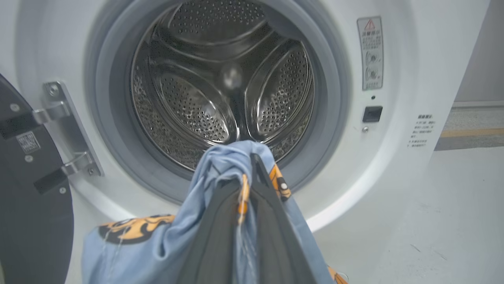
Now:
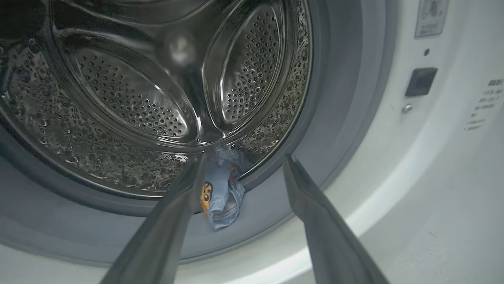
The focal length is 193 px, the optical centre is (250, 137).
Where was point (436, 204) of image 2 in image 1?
[404, 203]
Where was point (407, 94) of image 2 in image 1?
[364, 121]
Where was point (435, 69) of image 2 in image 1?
[381, 107]
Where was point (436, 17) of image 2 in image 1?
[375, 79]
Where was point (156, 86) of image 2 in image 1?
[210, 101]
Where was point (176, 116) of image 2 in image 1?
[221, 126]
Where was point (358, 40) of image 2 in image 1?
[326, 92]
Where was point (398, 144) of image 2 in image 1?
[364, 152]
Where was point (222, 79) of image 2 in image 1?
[259, 99]
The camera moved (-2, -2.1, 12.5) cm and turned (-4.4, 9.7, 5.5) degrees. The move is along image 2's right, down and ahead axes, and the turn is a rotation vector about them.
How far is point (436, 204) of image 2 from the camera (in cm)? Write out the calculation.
Match in image 1: (404, 203)
Lens distortion: too large to triangulate
Depth by eye ≈ 21.7 cm
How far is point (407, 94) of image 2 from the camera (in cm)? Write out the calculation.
Match in image 1: (364, 121)
Lens distortion: small
With the camera's turn undone = (364, 121) rotated by (4.4, -9.7, -5.5) degrees = (322, 99)
Disparity in x = 322 − 407 = -85 px
Pixels from centre = 322 − 250 = 72 px
Depth = (focal length × move right − pixels from centre × move ahead) ÷ disparity = (193 × (-2) − 72 × 12.5) ÷ (-85) = (-386 − 900) ÷ (-85) = -1286 ÷ (-85) = 15.1 cm
